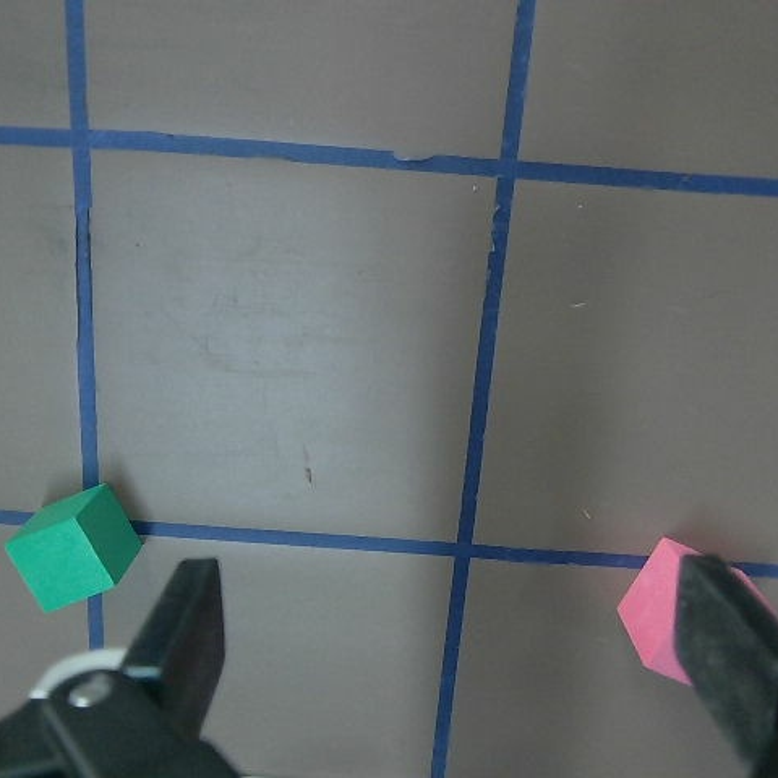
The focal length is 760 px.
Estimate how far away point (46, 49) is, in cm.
40.7
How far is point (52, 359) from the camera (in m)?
0.455
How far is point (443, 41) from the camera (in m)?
0.405
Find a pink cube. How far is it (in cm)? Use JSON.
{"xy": [655, 603], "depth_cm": 45.4}
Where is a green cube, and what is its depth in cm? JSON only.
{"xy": [70, 547], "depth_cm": 43.5}
